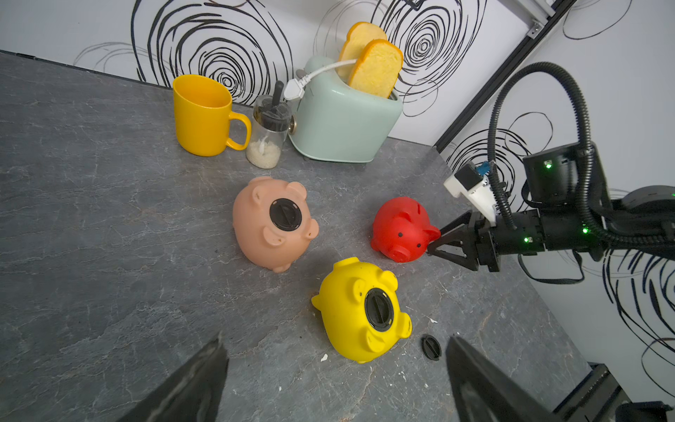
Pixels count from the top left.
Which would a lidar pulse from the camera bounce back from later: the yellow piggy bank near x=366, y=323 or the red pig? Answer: the red pig
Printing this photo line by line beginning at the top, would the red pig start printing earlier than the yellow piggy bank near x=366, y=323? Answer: yes
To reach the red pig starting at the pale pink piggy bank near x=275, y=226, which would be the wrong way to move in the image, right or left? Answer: left
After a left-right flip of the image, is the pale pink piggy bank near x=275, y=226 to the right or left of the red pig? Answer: right
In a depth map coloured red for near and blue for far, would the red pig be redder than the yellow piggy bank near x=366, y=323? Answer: no
